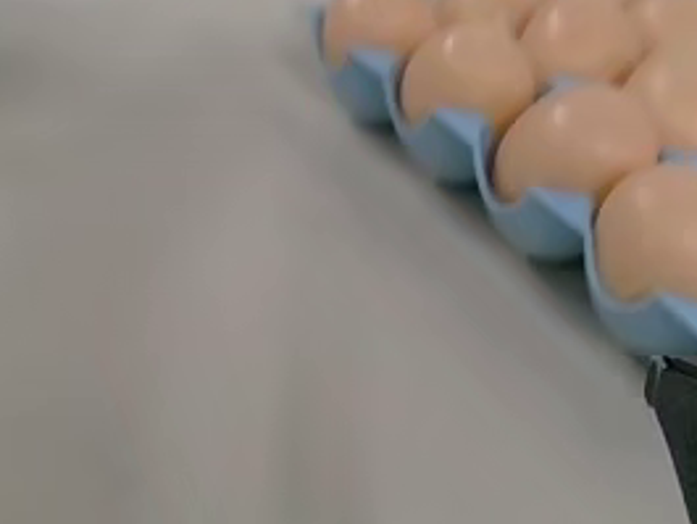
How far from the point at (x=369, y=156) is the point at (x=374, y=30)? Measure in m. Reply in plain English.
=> Straight-line distance, the point at (x=374, y=30) to the point at (x=369, y=156): 0.046 m.
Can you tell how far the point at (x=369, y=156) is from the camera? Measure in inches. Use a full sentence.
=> Along the camera's viewing axis, the point at (x=369, y=156) is 15.1 in out.
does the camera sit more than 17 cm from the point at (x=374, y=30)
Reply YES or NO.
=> YES
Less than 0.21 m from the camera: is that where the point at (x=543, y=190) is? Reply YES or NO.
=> NO
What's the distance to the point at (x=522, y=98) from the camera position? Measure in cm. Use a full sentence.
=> In this image, the depth of the point at (x=522, y=98) is roughly 34.5 cm.
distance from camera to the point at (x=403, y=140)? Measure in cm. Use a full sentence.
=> From where the picture was taken, the point at (x=403, y=140) is about 36.5 cm away.
